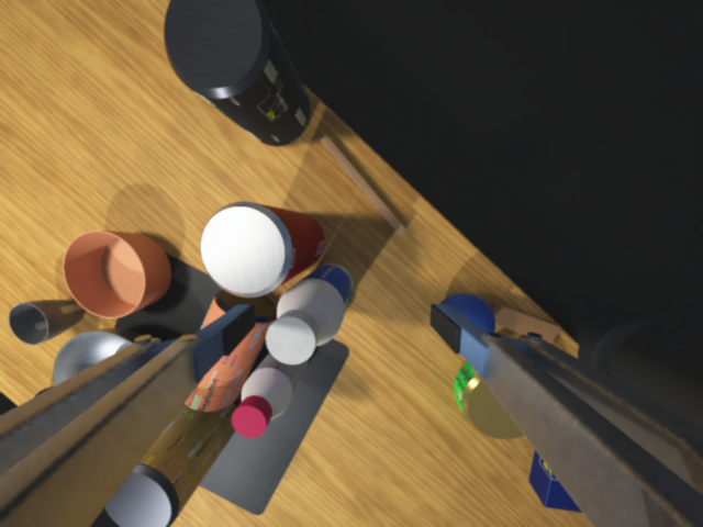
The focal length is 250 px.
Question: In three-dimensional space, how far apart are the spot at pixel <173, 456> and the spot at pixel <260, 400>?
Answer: 4.5 inches

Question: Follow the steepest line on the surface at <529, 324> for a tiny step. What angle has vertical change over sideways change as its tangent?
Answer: 0 degrees

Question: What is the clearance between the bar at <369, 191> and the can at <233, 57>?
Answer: 0.9 inches

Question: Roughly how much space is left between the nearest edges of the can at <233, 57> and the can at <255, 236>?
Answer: 2.8 inches

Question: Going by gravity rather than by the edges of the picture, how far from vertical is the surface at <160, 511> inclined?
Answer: 90 degrees

